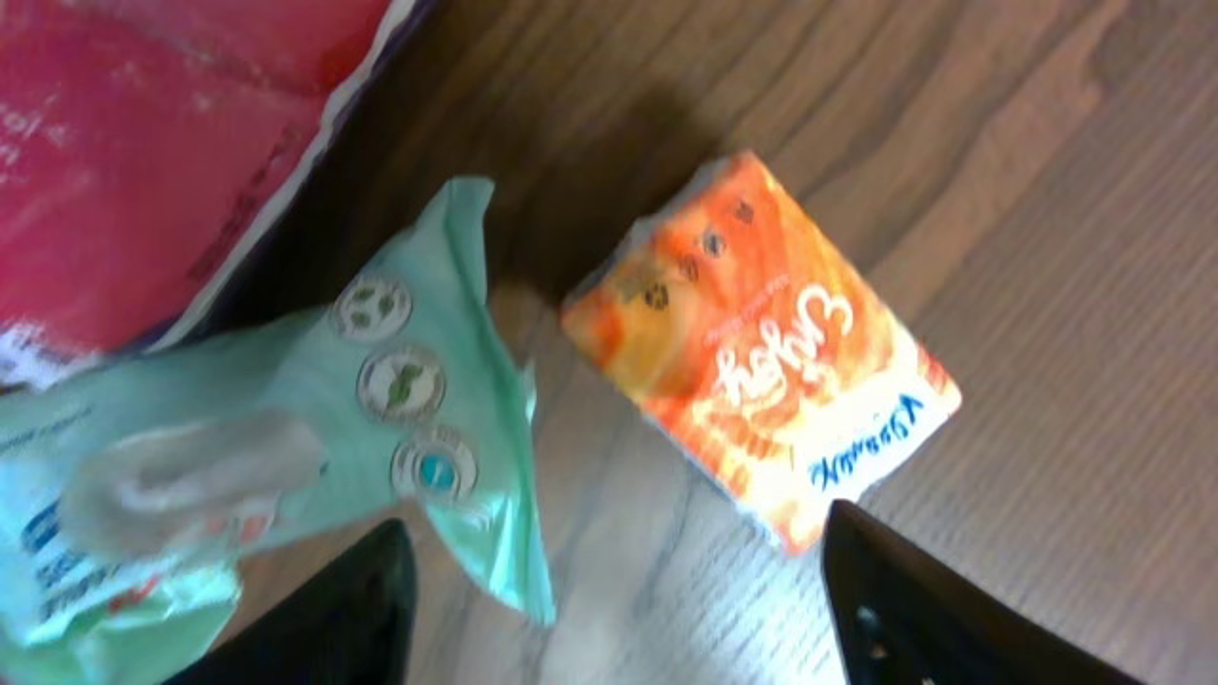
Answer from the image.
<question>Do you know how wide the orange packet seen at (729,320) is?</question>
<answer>4.9cm wide.</answer>
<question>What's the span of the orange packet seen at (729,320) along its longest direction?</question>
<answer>Looks like 7.5cm.</answer>
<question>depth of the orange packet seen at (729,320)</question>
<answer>Close to 12.0cm.</answer>
